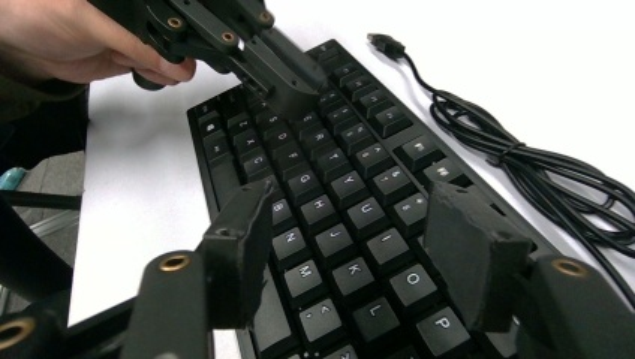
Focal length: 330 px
Is the point at (211, 93) further away from the camera than the point at (211, 190)? (Y/N) -> Y.
Based on this photo, what's the distance between the point at (211, 93) and the point at (415, 51)? Answer in a sentence. -> I'd say 17.2cm.
What's the distance to the point at (313, 15) from the camera position? Tell me briefly. -> 32.7cm or so.
The point at (366, 26) or the point at (565, 53): which one is farther away from the camera? Tell me briefly. -> The point at (366, 26), I'd say.
Check whether the point at (415, 51) lies at a greater depth than the point at (617, 238). (Y/N) -> Y.
The point at (366, 26) from the point at (617, 238), distance? Tell me briefly. -> Straight line: 24.0cm.
